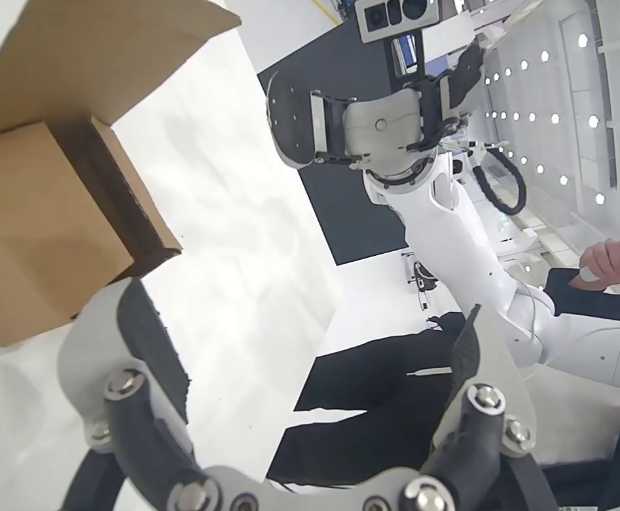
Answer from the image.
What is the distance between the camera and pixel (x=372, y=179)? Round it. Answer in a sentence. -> Looking through the camera, pixel (x=372, y=179) is about 0.33 meters away.
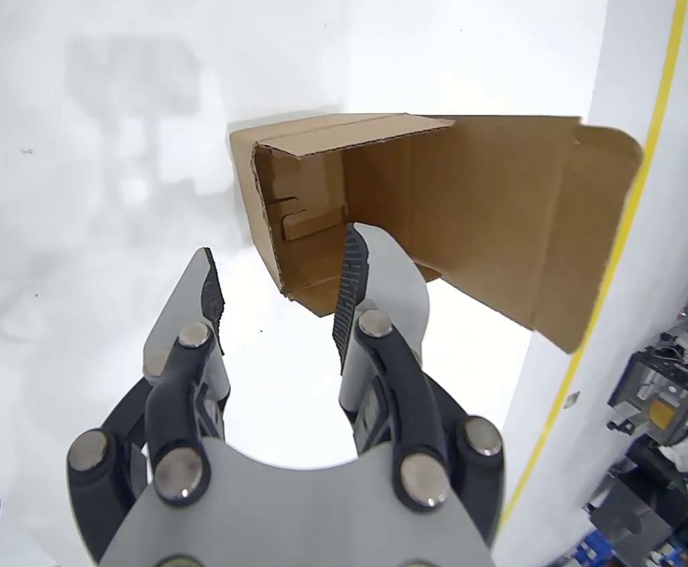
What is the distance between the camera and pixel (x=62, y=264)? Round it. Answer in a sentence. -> Looking through the camera, pixel (x=62, y=264) is about 0.20 meters away.
